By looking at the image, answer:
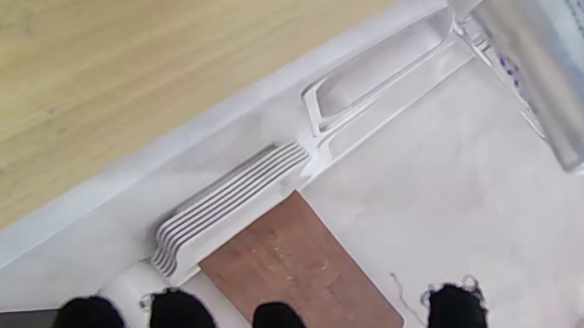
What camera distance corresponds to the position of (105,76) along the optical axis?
0.340 metres

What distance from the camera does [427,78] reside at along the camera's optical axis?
80.8 cm

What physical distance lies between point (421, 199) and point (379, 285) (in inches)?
6.05

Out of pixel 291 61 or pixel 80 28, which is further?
pixel 291 61

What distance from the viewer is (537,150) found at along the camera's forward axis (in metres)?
0.841

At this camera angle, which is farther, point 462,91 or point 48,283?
point 462,91

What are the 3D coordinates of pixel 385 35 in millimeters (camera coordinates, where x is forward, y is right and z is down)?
(795, 156, -211)

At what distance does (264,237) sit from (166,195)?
134 millimetres

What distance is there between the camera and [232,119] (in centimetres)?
63.3

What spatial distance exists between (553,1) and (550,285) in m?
0.718

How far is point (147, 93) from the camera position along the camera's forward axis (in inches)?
16.59

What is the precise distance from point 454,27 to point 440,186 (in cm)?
32.7

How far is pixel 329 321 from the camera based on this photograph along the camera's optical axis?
2.043 feet

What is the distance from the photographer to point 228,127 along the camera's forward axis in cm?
63.2

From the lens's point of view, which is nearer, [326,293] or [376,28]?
[326,293]

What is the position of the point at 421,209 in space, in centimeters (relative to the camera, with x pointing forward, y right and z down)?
(71.0, 19.8, 7.0)

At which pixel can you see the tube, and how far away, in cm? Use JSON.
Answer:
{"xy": [568, 79], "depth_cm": 14.9}

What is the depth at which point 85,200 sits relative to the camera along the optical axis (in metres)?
0.544
